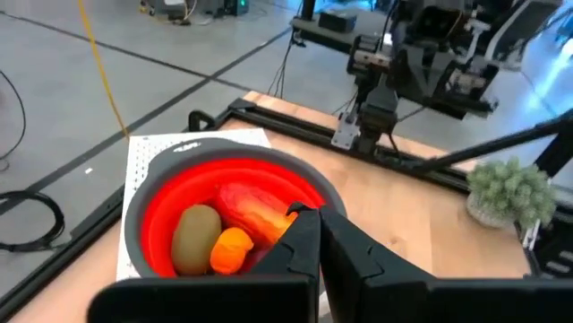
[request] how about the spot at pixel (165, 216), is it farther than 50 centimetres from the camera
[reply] no
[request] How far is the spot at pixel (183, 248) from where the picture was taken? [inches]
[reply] 10.6 inches
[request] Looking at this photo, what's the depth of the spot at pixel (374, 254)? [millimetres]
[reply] 68 millimetres
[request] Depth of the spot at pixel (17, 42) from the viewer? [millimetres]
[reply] 2792 millimetres
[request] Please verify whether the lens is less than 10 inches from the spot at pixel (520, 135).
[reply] no
